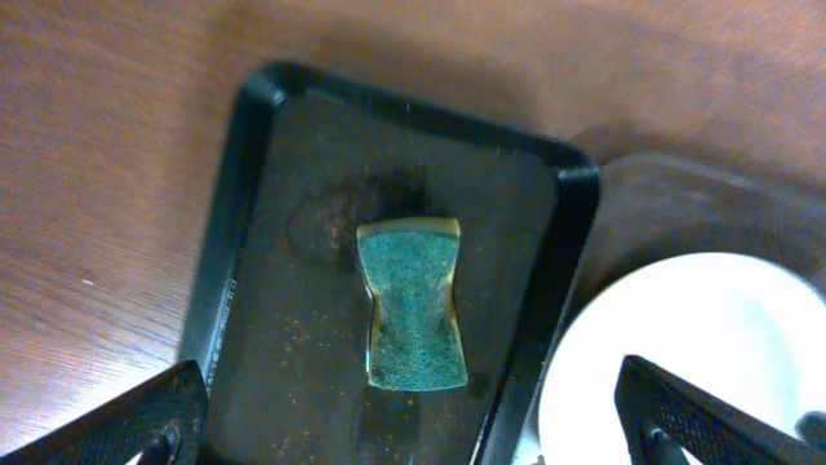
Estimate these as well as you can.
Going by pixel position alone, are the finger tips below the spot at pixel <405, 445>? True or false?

false

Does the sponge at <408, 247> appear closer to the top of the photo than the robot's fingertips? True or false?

true

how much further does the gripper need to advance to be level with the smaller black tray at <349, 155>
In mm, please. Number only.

171

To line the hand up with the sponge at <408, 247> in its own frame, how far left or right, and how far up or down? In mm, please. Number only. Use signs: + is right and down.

(-3, 32)

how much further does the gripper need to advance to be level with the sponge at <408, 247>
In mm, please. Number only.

125

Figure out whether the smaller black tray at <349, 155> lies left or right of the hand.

left

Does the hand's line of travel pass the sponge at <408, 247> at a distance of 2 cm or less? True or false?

false

